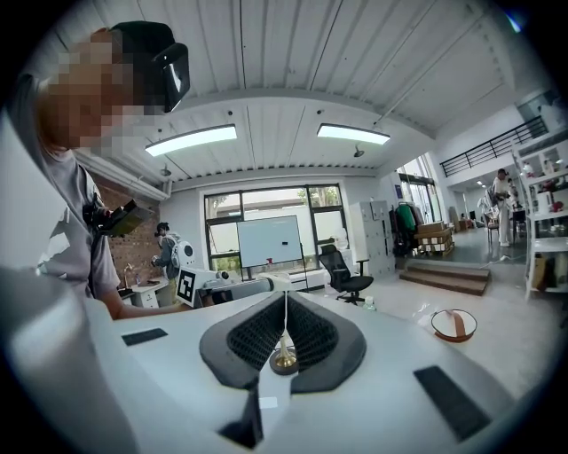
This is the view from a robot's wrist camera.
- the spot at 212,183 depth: 276.4 centimetres.
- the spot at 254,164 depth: 267.2 centimetres.
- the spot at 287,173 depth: 297.0 centimetres.
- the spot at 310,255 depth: 324.2 centimetres.
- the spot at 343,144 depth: 224.8 centimetres.
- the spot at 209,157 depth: 212.5 centimetres.
